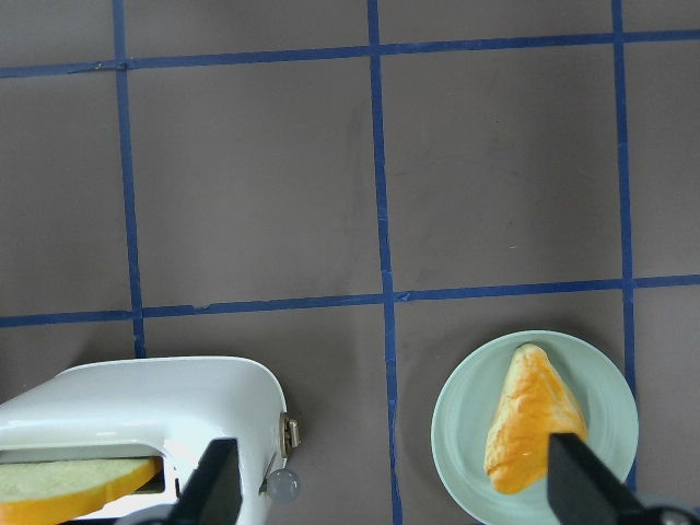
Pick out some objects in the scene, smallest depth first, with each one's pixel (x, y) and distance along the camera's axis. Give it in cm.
yellow bread slice: [50, 492], 27.4 cm
white toaster: [170, 409], 35.2 cm
yellow bread slice: [535, 403], 46.2 cm
light green plate: [466, 405], 50.0 cm

